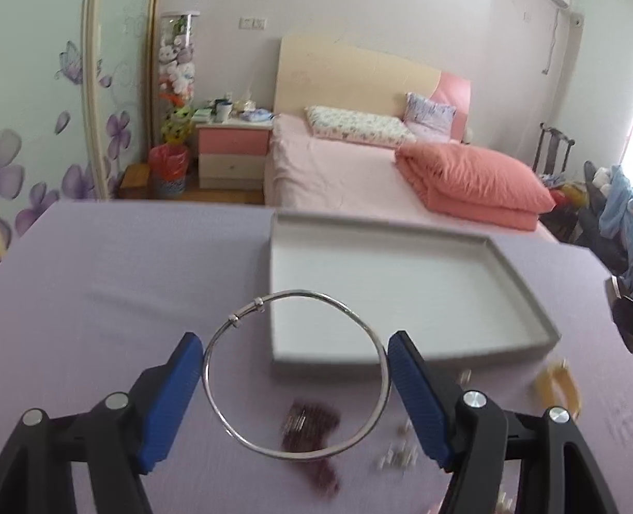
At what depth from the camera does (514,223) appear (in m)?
1.278

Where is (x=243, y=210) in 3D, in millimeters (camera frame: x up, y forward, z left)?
(67, 444, 104)

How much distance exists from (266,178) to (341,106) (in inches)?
32.89

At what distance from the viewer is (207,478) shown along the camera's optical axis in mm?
169

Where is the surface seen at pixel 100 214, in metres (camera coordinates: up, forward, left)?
(0.063, 0.381, 0.313)

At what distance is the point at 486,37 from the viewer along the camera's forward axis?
182.8 centimetres

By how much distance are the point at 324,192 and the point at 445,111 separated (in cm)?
149.4

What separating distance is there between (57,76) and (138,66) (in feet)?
2.935

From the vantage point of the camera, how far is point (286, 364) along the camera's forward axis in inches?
9.35

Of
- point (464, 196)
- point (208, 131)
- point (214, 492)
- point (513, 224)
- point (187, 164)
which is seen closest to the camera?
point (214, 492)

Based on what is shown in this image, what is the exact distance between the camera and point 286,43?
1734 mm

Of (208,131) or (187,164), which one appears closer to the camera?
(208,131)

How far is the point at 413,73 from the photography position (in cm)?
194.7

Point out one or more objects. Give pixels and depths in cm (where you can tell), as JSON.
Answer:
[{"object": "grey tray", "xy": [410, 295], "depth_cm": 35.4}, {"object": "pink bed", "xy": [349, 169], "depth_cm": 144.0}, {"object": "thin silver bangle", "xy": [219, 408]}, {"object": "dark red bead bracelet", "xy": [313, 432]}, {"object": "lilac table", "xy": [90, 309], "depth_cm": 25.6}]

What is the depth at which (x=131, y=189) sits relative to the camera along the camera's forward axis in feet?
4.887

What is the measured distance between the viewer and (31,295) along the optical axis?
244mm

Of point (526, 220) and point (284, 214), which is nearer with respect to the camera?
point (284, 214)

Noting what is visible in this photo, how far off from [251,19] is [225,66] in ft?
1.237
